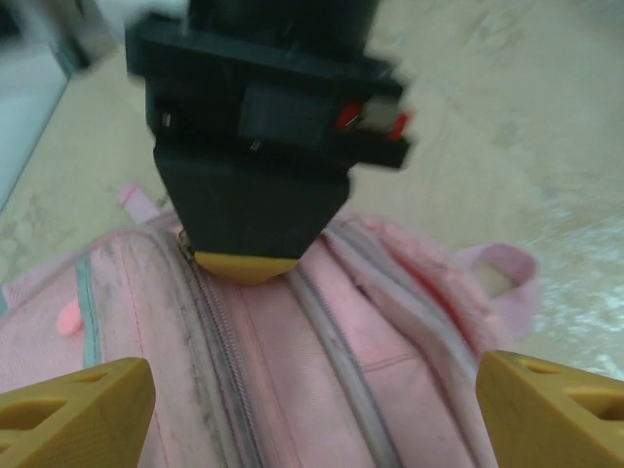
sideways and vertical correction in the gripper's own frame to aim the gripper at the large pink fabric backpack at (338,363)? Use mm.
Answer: right 11 mm; down 43 mm
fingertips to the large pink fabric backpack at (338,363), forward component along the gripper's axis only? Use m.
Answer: 0.045 m
